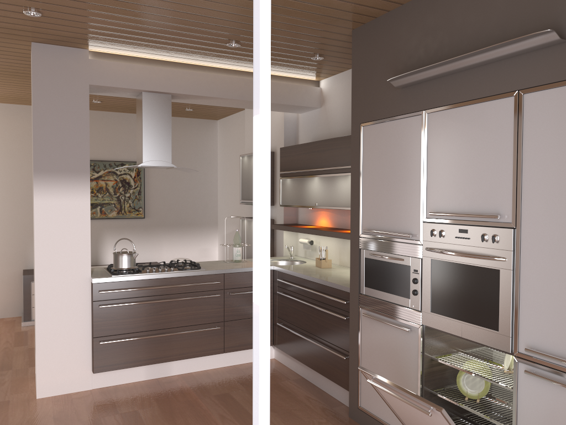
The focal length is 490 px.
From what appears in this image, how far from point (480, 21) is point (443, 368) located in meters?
1.93

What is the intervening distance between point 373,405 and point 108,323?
7.00ft

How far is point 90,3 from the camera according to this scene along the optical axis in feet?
9.58

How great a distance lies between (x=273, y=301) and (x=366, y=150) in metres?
1.95

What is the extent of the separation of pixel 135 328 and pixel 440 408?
8.79ft

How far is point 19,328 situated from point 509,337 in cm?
541

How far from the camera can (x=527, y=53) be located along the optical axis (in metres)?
2.21

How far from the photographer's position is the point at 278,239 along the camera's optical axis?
5.39m

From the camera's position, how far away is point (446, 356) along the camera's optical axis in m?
2.91

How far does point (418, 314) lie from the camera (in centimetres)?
285

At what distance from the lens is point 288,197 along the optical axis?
4.84 meters

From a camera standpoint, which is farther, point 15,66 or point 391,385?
point 15,66

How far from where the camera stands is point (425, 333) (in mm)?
2829

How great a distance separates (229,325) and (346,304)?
131 centimetres

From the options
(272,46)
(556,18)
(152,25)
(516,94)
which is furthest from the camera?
(272,46)

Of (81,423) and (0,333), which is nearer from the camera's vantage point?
(81,423)

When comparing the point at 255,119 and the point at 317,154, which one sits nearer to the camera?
the point at 255,119

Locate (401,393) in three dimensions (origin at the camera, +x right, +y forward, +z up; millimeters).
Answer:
(571, 2373, -874)

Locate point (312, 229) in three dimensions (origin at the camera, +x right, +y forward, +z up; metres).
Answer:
(0.26, 4.46, -0.16)

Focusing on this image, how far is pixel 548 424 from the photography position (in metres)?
2.15

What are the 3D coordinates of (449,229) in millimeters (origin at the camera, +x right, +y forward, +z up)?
(888, 2620, -90)

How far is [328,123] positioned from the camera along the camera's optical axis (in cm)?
474

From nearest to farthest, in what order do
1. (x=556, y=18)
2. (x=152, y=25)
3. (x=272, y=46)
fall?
(x=556, y=18), (x=152, y=25), (x=272, y=46)
